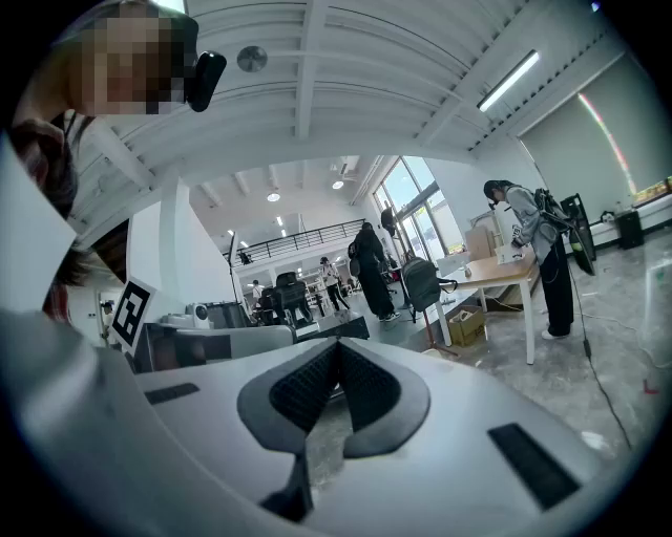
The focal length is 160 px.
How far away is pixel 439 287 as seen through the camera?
1312 millimetres

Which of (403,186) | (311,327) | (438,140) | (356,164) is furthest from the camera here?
(356,164)

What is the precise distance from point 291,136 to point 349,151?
746mm

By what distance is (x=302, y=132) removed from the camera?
1.443 m

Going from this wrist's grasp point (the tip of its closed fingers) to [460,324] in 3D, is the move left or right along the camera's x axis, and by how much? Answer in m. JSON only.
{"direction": "right", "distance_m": 1.272}

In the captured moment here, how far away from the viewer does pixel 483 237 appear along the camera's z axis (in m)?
2.901

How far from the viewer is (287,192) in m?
6.594

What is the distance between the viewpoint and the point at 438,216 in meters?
4.562

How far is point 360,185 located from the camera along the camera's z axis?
22.754 ft

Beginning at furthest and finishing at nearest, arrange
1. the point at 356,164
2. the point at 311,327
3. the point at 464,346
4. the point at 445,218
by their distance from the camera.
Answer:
the point at 356,164 > the point at 445,218 > the point at 464,346 > the point at 311,327

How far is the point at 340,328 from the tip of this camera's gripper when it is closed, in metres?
0.916

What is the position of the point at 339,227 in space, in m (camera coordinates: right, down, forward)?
(0.079, -1.747, 7.800)

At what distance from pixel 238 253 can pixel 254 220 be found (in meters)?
1.693

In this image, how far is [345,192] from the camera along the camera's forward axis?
776.7cm

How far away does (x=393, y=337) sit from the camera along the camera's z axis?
5.622ft

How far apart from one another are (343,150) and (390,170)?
5230 millimetres

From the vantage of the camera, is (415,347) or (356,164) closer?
(415,347)

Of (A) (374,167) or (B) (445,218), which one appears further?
(A) (374,167)

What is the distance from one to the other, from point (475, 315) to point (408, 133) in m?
2.750

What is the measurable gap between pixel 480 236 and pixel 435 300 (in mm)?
3149

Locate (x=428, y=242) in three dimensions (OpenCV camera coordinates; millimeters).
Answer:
(3317, -696, 5293)

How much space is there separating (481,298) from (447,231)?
10.857ft

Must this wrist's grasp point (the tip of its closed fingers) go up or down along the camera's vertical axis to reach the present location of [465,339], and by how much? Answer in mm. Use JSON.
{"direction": "down", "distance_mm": 780}

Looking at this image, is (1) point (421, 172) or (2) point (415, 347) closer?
(2) point (415, 347)

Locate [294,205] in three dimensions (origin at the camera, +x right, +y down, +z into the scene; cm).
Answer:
(-197.9, -258.5, 681.4)

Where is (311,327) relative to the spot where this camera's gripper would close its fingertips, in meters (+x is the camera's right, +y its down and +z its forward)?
(-0.192, 0.437, 1.005)

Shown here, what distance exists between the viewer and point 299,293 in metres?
2.195
